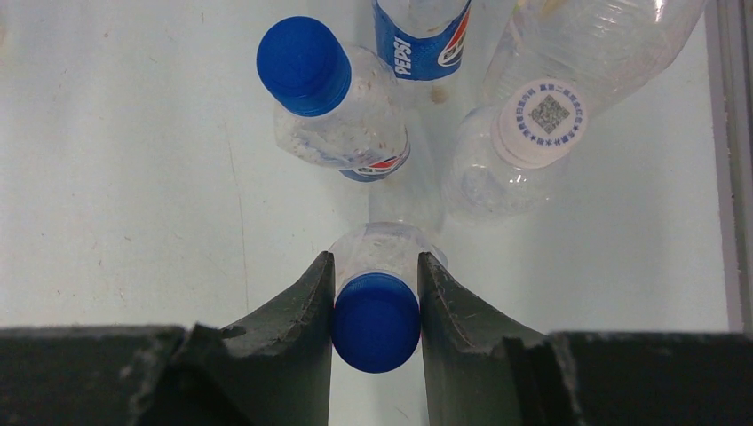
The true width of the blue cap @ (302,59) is 33 mm.
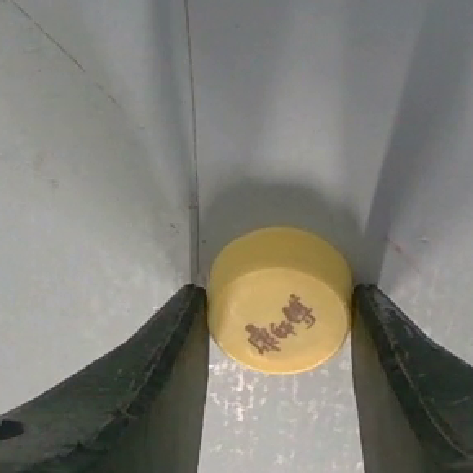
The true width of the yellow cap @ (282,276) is 28 mm.
